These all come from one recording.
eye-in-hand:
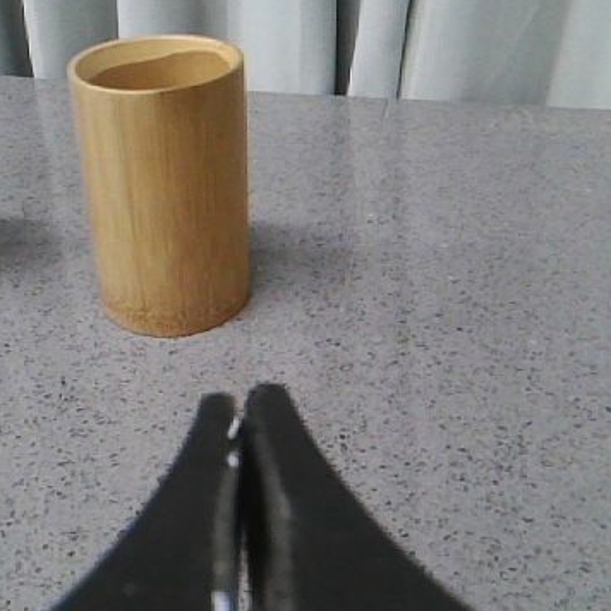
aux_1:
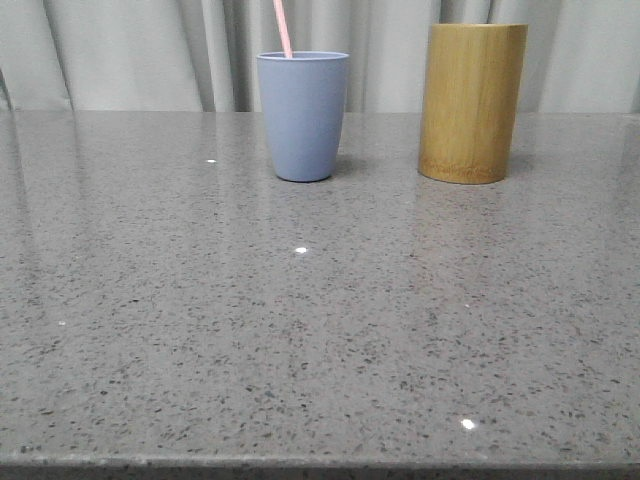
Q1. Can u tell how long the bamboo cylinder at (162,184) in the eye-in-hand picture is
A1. approximately 147 mm

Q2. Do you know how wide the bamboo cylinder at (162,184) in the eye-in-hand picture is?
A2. approximately 76 mm

